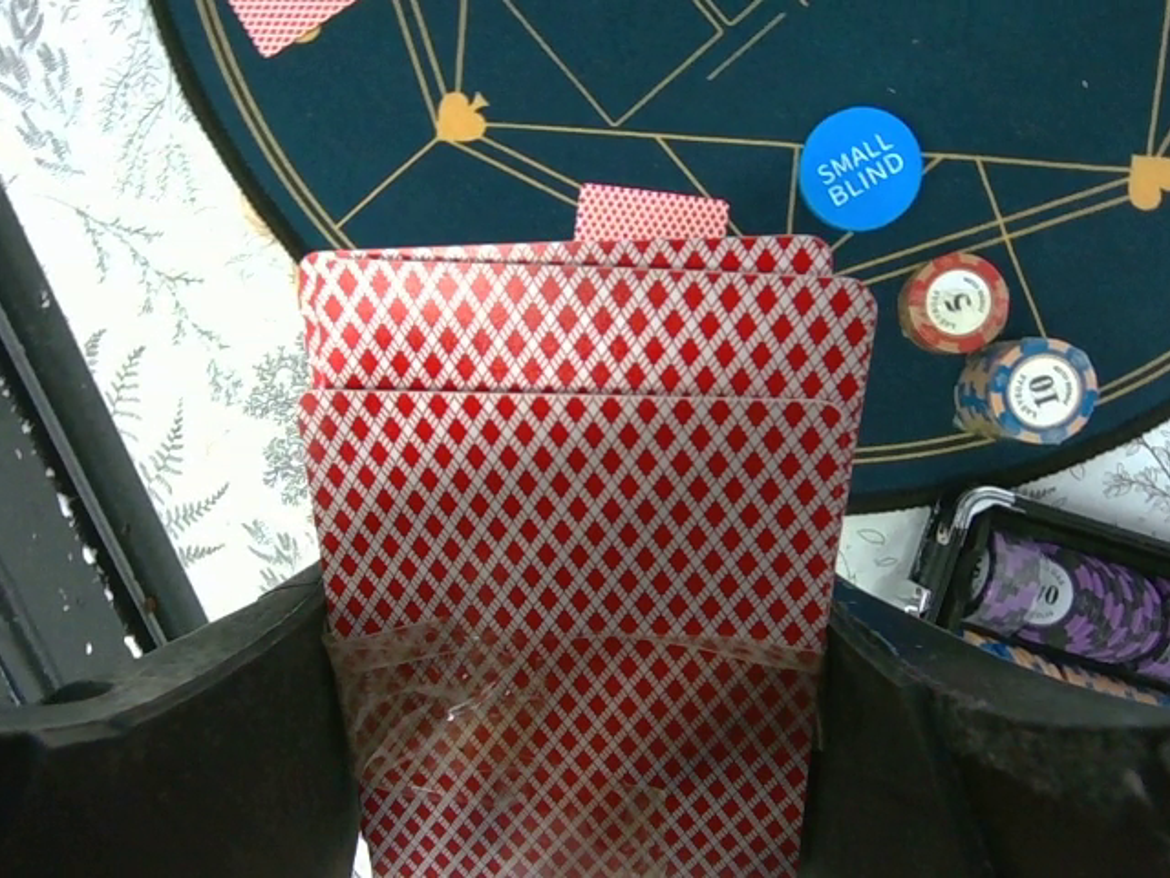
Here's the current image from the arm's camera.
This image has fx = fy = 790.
> I'd like to know the width of the blue button. Measure in centimetres.
4.9
> Tell me the distance between the camera and the blue button. Measure in centimetres.
32.6
